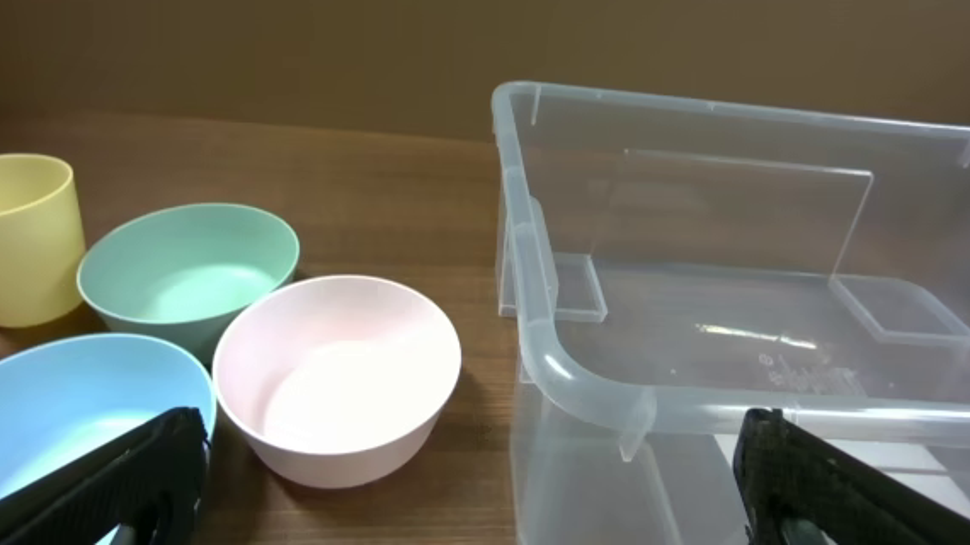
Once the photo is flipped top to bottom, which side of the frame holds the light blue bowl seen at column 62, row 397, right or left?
left
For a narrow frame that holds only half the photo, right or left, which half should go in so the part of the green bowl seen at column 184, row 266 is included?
left
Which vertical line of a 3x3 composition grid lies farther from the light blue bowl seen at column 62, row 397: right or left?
right
